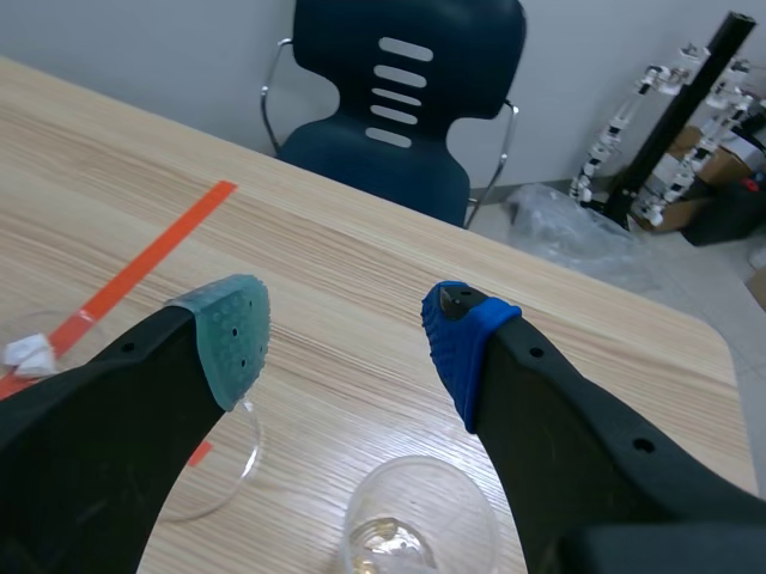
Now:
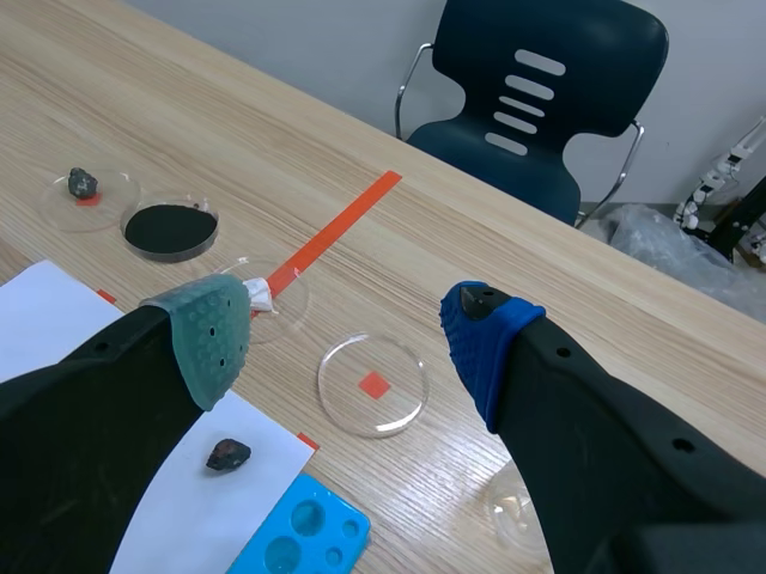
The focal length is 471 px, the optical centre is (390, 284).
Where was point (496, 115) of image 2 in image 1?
[372, 108]
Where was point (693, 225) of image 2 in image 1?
[588, 198]
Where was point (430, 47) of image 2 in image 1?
[289, 42]
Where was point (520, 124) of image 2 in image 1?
[399, 116]
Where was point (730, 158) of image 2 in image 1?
[611, 130]
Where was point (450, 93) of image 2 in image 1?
[322, 90]
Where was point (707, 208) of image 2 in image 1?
[599, 180]
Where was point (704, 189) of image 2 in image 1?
[592, 162]
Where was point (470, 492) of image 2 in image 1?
[316, 564]
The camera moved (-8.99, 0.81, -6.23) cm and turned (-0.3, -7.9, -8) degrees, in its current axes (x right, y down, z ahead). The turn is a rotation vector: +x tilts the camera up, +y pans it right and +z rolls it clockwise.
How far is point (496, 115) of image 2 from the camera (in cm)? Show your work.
Match in image 1: (372, 108)
Lens distortion: small
Without the rotation = (372, 108) rotated by (0.3, 7.9, 8) degrees = (462, 108)
Disparity in x = 462 - 496 = -34 px
Pixels from centre = 462 - 390 = 72 px
Depth = (focal length * move right - pixels from centre * move ahead) / disparity = (471 * (-8.99) - 72 * (-6.23)) / (-34) = (-4234.29 - (-448.56)) / (-34) = -3785.73 / (-34) = 111.3 cm
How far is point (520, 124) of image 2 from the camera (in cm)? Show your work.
Match in image 1: (399, 116)
Lens distortion: small
Without the rotation = (399, 116) rotated by (0.3, 7.9, 8) degrees = (488, 118)
Disparity in x = 488 - 520 = -32 px
Pixels from centre = 488 - 390 = 98 px
Depth = (focal length * move right - pixels from centre * move ahead) / disparity = (471 * (-8.99) - 98 * (-6.23)) / (-32) = (-4234.29 - (-610.54)) / (-32) = -3623.75 / (-32) = 113.2 cm
